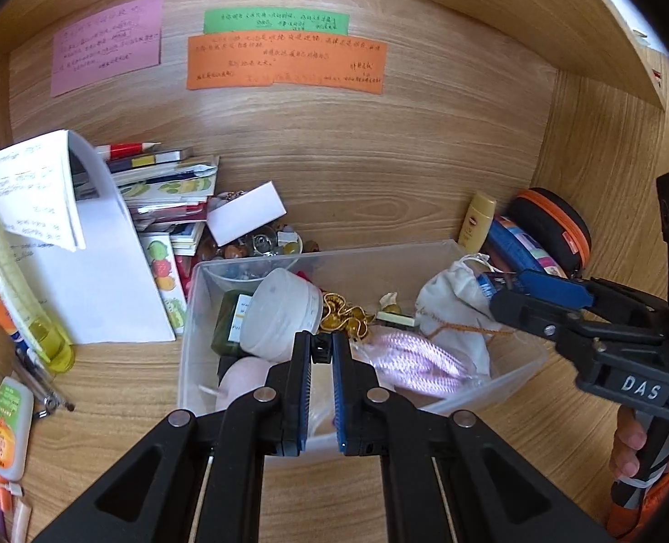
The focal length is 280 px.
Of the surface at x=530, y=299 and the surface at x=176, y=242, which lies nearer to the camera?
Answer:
The surface at x=530, y=299 is closer.
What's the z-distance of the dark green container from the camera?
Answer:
It's roughly 205 millimetres from the lens.
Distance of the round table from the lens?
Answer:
This image doesn't seem to have a round table in it.
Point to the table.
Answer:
x=331, y=499
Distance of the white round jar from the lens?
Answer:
Its depth is about 172 millimetres.
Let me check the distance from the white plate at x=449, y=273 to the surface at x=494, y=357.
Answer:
I can't spot any white plate.
